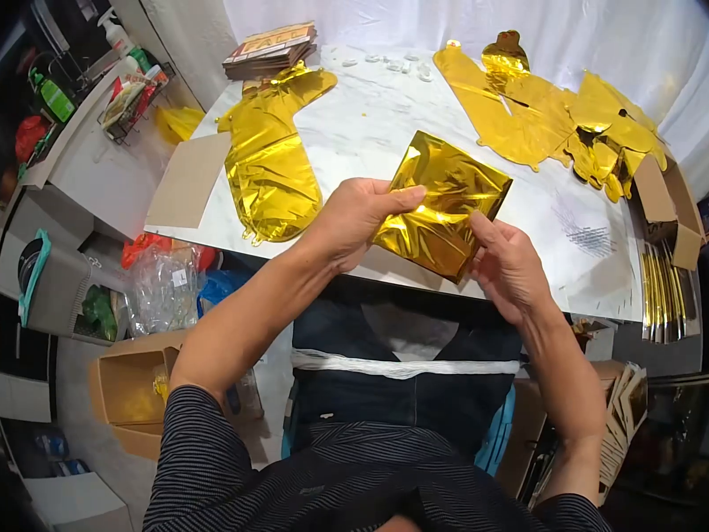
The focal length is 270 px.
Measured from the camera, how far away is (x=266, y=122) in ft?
1.506

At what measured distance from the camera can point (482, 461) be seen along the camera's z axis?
0.495 meters

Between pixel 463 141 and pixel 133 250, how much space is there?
1111mm

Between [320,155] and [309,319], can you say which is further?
[309,319]

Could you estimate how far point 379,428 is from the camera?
1.242ft

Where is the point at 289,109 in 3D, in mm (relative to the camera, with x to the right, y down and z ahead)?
(-133, -308, 465)

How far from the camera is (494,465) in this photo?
1.556ft

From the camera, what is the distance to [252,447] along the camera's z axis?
2.439ft

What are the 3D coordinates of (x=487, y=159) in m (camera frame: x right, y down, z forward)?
(0.219, -0.175, 0.387)

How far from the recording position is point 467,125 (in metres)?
0.413

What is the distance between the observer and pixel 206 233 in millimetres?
397

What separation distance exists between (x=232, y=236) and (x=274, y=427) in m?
0.766

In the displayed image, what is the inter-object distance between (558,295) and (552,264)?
0.048 m

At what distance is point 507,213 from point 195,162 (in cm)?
56.9

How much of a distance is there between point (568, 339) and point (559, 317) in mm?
35

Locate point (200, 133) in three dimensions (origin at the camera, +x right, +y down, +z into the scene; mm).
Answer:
(-347, -289, 481)

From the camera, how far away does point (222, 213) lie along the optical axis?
40.2cm

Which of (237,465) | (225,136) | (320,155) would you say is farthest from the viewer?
(225,136)

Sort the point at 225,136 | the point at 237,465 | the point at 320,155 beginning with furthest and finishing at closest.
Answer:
the point at 225,136
the point at 320,155
the point at 237,465

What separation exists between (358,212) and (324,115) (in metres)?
0.312

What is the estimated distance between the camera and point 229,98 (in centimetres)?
51.7

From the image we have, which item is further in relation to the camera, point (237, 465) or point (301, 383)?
point (301, 383)

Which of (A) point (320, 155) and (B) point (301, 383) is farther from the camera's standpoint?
(B) point (301, 383)
